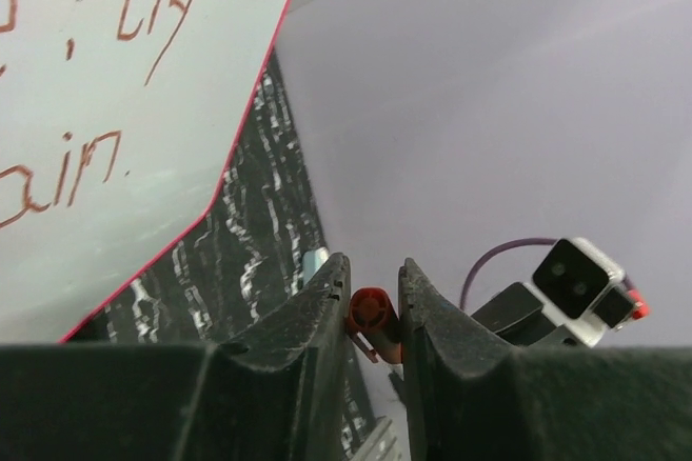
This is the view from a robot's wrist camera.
**Tell me the along-axis distance from the gripper's tips to the whiteboard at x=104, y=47. Roughly is fine. Answer in a sentence.**
Ignoring sideways offset, the whiteboard is ahead of the fingertips along the tool axis by 9 centimeters.

**Is the whiteboard on the gripper's right or left side? Answer in a sentence.**
Aligning the TCP with the whiteboard requires a shift to the left.

